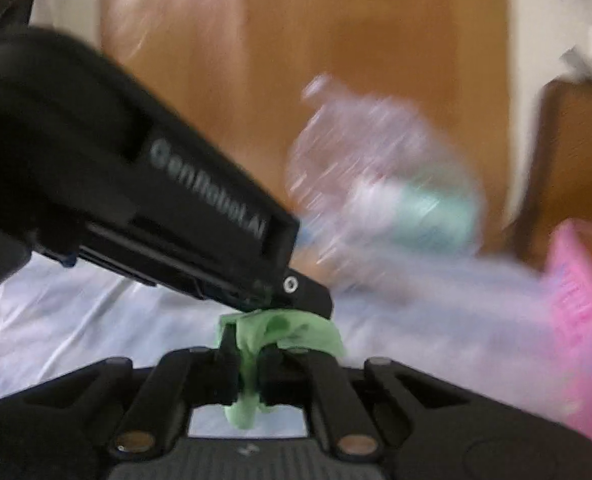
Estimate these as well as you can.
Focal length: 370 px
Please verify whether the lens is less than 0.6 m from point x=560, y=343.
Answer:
Yes.
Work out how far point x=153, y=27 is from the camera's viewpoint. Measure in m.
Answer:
Approximately 0.576 m.
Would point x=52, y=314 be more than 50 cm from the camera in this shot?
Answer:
No.
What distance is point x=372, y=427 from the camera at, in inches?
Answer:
Approximately 2.5 in.
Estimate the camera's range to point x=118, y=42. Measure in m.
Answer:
Approximately 0.607 m.
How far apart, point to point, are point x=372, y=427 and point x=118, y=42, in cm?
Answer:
Approximately 77.7 cm.
